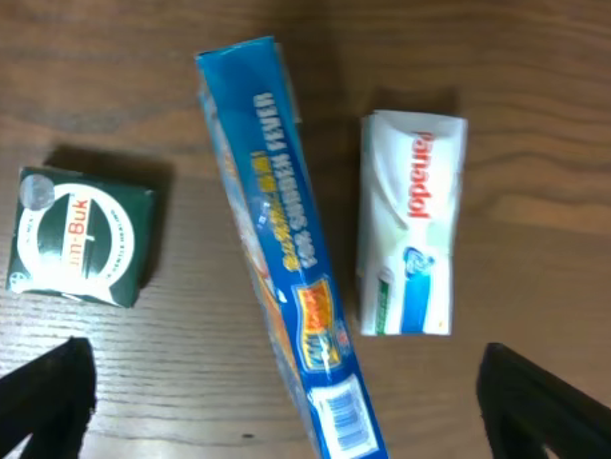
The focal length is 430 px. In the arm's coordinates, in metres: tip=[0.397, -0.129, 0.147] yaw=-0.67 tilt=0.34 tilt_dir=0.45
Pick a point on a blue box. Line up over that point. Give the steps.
Blue box: at (278, 232)
Spot straight below the gripper: (258, 289)
Error right in the image ≈ 0.005 m
Error up in the image ≈ 0.023 m
Image right, in the arm's axes = (cos(yaw), sin(yaw)) = (cos(-0.67), sin(-0.67)) = (0.784, -0.621)
Image up, in the arm's axes = (-sin(yaw), cos(yaw)) = (0.621, 0.784)
Move = error right × image right + error up × image up = 0.005 × (0.784, -0.621) + 0.023 × (0.621, 0.784) = (0.018, 0.015) m
New position = tip + move = (0.397, -0.129) + (0.018, 0.015) = (0.415, -0.114) m
Length of the move = √(0.018² + 0.015²) = 0.023 m
Lined up before moving (within 0.02 m)? 0.023 ≥ 0.02, so no
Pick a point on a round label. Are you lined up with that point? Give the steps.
Round label: at (82, 239)
Spot straight below the gripper: (258, 289)
Error right in the image ≈ -0.082 m
Error up in the image ≈ 0.008 m
Image right, in the arm's axes = (cos(yaw), sin(yaw)) = (cos(-0.67), sin(-0.67)) = (0.784, -0.621)
Image up, in the arm's axes = (-sin(yaw), cos(yaw)) = (0.621, 0.784)
Move = error right × image right + error up × image up = -0.082 × (0.784, -0.621) + 0.008 × (0.621, 0.784) = (-0.059, 0.057) m
New position = tip + move = (0.397, -0.129) + (-0.059, 0.057) = (0.338, -0.072) m
Length of the move = √((-0.059)² + 0.057²) = 0.082 m
Lined up (within 0.02 m)? 0.082 ≥ 0.02, so no
